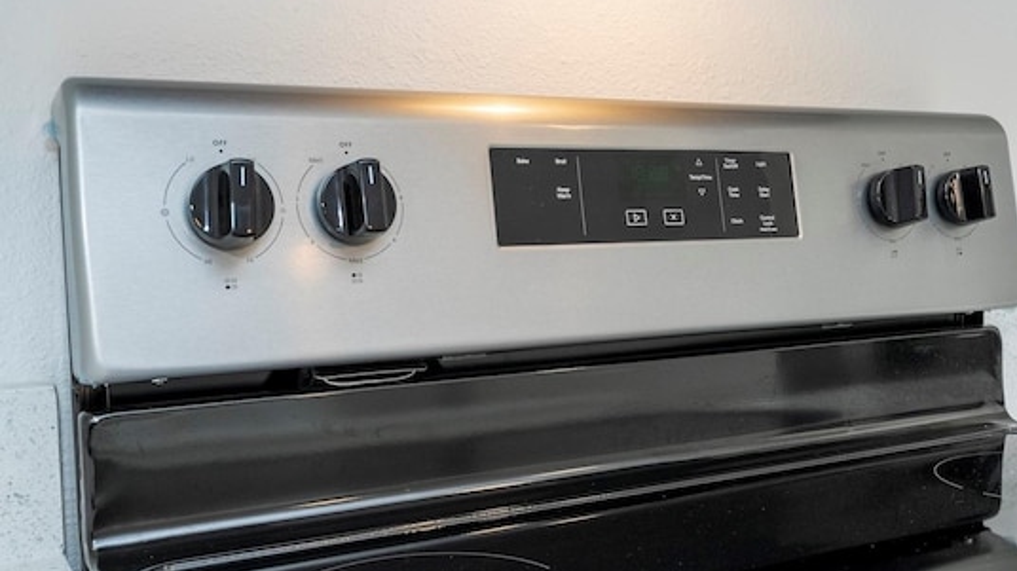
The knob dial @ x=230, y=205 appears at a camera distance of 1.00 metres.
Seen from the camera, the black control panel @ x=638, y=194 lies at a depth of 1.15 metres.
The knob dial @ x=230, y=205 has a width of 0.05 metres.
